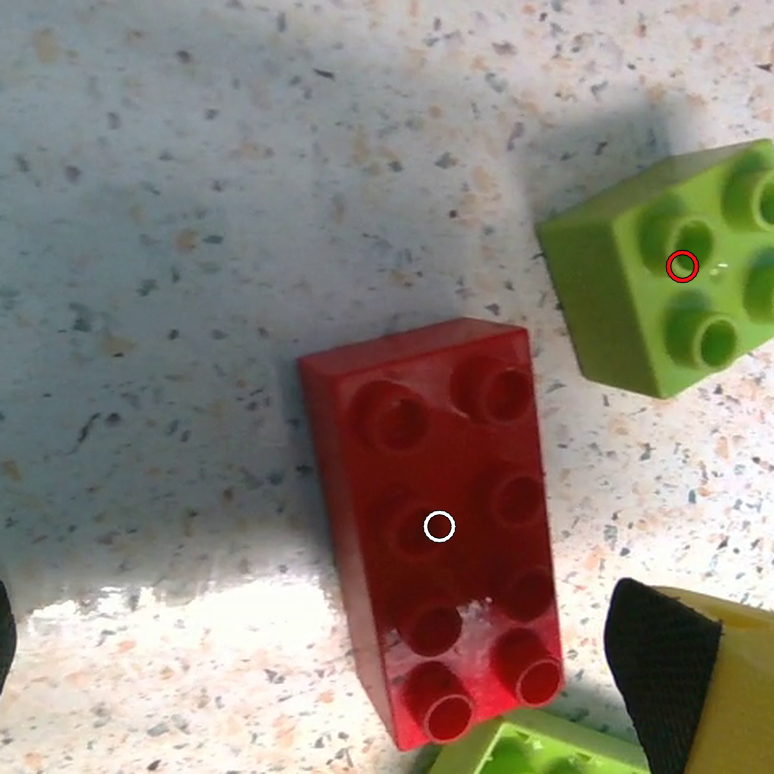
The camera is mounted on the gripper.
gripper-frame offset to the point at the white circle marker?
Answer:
I'd say 1.9 cm to the right, 1.3 cm up and 0.5 cm forward.
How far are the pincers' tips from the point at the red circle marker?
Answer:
My estimate: 7.7 cm.
